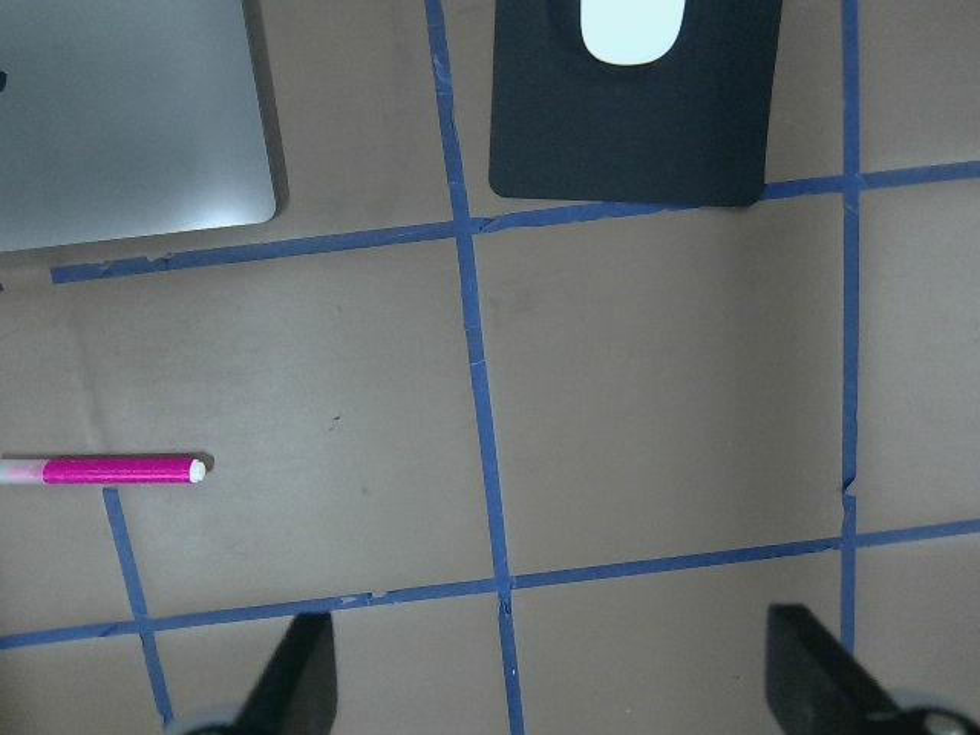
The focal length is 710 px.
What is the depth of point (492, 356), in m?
0.449
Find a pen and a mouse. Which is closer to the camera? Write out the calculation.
Pen: pixel (106, 470), depth ≈ 44.5 cm
Mouse: pixel (633, 26), depth ≈ 40.0 cm
Compare the depths: 40.0 < 44.5
Closer: mouse
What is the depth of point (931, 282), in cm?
45.0
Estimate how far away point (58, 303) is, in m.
0.430
